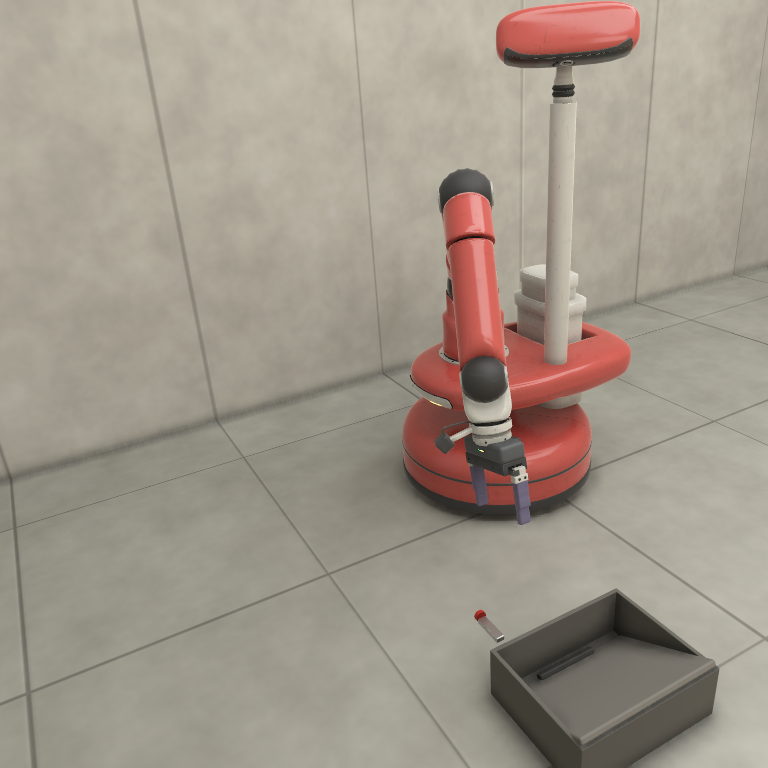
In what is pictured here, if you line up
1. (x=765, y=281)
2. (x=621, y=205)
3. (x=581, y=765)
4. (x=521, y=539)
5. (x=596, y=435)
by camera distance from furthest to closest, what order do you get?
1. (x=765, y=281)
2. (x=621, y=205)
3. (x=596, y=435)
4. (x=521, y=539)
5. (x=581, y=765)

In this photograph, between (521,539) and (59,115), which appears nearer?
(521,539)

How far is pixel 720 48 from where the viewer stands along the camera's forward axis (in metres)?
2.71

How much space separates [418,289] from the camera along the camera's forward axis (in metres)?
2.44

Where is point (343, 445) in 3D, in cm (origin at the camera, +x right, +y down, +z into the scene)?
(-11.7, 17.7, 204.0)

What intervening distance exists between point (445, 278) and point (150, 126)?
107.5 cm

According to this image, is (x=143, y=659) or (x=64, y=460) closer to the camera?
(x=143, y=659)

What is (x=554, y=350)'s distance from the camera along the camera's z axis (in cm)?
158.8

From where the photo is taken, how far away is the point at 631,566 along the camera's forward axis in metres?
1.48

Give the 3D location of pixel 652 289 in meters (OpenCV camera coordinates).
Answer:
(1.135, -0.399, 2.989)

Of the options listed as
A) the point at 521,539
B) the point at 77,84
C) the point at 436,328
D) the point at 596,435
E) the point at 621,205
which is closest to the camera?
the point at 521,539

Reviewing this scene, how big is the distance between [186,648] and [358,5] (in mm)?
1748

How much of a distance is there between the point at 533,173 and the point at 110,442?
1675 millimetres

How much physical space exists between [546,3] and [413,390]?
4.365 ft

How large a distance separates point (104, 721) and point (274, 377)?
1238 mm

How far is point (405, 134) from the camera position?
2221 millimetres

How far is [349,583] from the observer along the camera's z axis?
149.7cm

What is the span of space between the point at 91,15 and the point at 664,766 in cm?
197.8

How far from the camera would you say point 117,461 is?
2.05 metres

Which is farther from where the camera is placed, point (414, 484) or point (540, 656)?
point (414, 484)

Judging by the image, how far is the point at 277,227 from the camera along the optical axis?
212.8 cm

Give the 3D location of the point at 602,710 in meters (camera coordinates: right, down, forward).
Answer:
(0.325, 0.485, 1.052)

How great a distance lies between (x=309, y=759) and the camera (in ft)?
3.69
